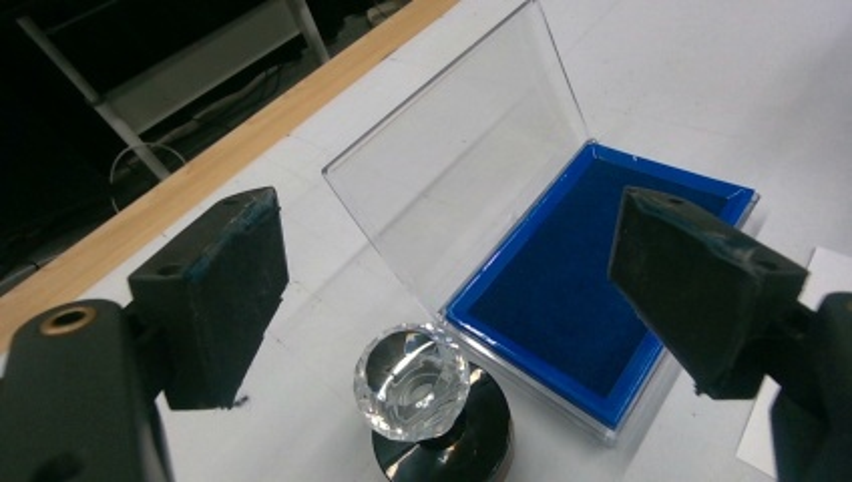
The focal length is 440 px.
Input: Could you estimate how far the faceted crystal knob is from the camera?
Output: 12.4 cm.
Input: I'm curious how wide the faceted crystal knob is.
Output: 3.3 cm.
